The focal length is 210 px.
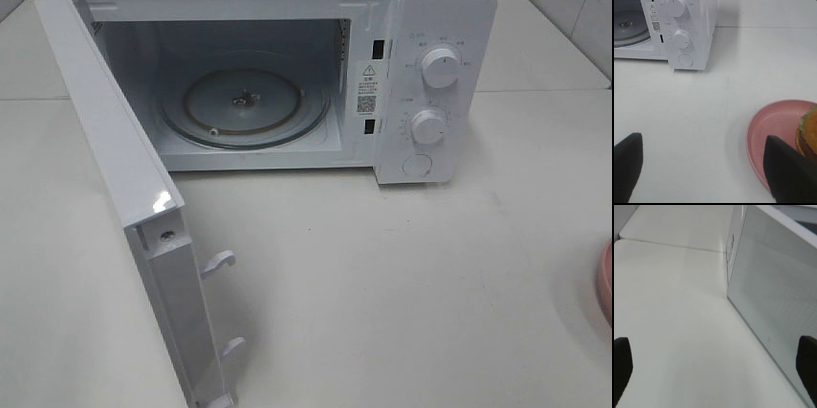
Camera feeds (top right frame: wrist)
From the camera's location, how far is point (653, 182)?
0.359m

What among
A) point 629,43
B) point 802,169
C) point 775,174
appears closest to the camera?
point 802,169

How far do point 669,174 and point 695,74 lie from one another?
257 mm

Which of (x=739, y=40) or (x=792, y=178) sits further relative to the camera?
(x=739, y=40)

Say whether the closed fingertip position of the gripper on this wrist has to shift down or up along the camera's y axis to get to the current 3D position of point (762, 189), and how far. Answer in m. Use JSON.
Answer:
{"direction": "down", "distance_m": 0.114}

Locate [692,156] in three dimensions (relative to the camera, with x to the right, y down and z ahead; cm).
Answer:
(-4.2, 10.0, 38.9)

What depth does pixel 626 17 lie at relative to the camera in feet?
2.054

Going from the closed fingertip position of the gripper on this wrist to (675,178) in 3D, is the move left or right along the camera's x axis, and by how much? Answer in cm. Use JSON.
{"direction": "left", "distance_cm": 6.3}

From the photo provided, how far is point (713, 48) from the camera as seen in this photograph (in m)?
0.605

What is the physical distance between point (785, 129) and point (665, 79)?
0.986 feet

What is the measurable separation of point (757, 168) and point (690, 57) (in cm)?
28.4

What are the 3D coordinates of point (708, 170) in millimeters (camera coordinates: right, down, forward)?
(-13, 119, 372)

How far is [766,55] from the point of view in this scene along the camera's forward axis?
57.8 centimetres

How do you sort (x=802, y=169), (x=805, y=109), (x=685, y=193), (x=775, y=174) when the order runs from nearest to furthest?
(x=802, y=169), (x=775, y=174), (x=685, y=193), (x=805, y=109)

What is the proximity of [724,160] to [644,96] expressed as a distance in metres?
0.239

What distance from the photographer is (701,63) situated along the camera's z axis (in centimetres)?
50.7

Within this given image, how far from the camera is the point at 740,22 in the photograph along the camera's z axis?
27.45 inches

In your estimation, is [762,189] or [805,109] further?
[805,109]

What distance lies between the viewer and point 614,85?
514 mm

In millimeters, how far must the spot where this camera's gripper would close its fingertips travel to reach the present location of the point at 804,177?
54

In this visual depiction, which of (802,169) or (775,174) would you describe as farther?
(775,174)

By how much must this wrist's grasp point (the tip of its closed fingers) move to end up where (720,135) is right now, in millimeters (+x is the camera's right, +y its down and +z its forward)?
(16, 40, 294)

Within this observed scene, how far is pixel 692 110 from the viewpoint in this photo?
0.457m

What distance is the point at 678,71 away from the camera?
54.5 centimetres

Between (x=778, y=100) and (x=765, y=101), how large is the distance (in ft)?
0.138

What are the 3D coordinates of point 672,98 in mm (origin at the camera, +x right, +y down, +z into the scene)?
(-100, -7, 483)
